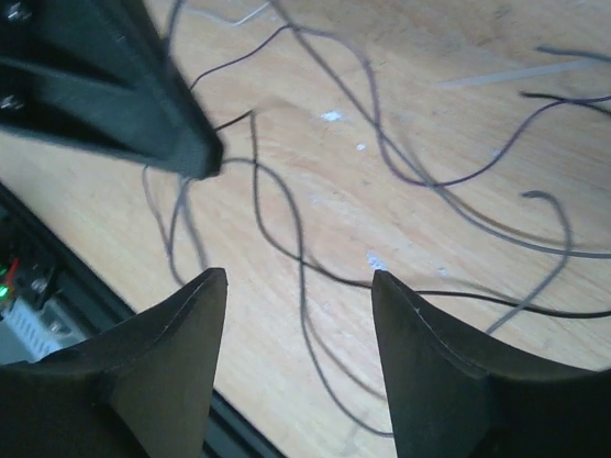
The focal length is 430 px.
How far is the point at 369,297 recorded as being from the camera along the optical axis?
12.07 inches

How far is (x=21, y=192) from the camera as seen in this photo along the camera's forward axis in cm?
52.4

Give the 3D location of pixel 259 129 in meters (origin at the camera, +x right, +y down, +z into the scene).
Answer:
(-0.038, -0.083, 0.359)

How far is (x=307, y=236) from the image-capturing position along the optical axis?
33.3 cm

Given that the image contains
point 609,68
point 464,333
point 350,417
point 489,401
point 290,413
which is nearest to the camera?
point 489,401

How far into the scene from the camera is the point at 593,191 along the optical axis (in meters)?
0.244

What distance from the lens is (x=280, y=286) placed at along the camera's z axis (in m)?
0.342

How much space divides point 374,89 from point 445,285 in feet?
0.484

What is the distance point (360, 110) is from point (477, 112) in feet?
0.269

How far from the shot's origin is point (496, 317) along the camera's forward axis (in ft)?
0.873

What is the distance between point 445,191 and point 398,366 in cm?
19.5

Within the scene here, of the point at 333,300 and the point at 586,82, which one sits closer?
the point at 586,82

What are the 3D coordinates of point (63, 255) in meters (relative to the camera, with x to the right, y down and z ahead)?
(-0.266, 0.029, 0.473)

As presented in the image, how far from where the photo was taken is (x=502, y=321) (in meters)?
0.263

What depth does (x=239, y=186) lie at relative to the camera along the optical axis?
1.204 ft

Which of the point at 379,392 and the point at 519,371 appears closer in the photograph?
the point at 519,371

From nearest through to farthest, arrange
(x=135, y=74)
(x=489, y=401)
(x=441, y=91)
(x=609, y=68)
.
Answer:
(x=489, y=401) → (x=135, y=74) → (x=609, y=68) → (x=441, y=91)

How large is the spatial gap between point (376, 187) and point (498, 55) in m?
0.115

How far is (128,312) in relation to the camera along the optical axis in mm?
424

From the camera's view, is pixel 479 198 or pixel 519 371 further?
pixel 479 198

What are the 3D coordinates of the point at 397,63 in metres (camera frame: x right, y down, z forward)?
(0.065, -0.118, 0.304)

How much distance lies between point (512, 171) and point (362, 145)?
10.4 cm

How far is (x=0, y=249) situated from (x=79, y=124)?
0.439 m
